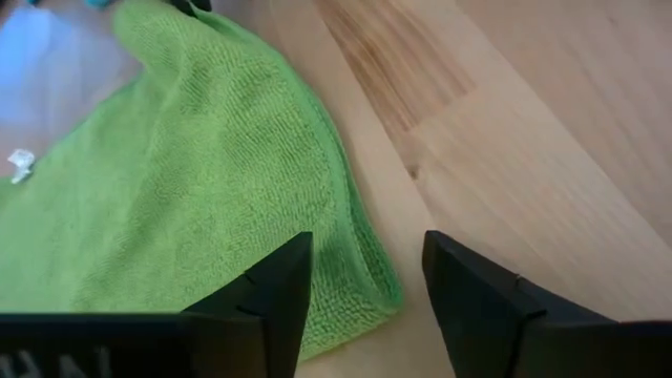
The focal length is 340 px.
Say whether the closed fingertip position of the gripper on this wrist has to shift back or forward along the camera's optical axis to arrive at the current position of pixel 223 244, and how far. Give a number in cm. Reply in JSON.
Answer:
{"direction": "forward", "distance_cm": 3.3}

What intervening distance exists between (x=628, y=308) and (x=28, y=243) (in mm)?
307

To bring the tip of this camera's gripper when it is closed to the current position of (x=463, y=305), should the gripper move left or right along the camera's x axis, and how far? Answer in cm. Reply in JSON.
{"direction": "right", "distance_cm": 1.9}

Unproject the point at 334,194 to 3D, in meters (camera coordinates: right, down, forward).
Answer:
(-0.002, 0.001, 0.123)

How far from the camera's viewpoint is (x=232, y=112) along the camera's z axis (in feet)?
0.489

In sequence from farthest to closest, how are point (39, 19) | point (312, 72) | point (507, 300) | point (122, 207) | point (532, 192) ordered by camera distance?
point (39, 19), point (122, 207), point (312, 72), point (532, 192), point (507, 300)

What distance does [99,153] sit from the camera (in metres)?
0.203

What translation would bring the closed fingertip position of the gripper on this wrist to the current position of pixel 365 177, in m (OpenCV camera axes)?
(0.000, -0.024, 0.015)

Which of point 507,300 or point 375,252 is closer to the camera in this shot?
point 507,300

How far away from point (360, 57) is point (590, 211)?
0.310ft

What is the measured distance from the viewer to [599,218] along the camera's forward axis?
0.293 feet

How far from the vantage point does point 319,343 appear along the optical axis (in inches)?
4.57

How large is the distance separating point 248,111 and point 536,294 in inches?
4.90

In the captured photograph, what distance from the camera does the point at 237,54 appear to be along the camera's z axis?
15.0 centimetres

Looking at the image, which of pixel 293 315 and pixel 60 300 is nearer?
pixel 293 315

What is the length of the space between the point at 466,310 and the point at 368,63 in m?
0.097

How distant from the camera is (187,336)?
0.117 feet

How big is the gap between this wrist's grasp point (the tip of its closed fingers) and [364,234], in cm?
0.9

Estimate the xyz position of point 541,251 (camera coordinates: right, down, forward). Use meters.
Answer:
(0.056, 0.016, 0.094)

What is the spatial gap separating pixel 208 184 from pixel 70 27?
228 millimetres

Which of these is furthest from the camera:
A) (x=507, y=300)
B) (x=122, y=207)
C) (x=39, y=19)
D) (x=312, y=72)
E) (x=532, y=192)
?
(x=39, y=19)

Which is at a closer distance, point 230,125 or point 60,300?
point 230,125

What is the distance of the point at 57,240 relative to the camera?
0.205 m

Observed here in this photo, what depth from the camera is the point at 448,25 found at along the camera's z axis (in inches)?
4.70

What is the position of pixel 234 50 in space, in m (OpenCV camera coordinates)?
(-0.046, -0.063, 0.150)

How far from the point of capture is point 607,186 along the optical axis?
3.53 inches

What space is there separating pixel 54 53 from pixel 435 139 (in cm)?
32.0
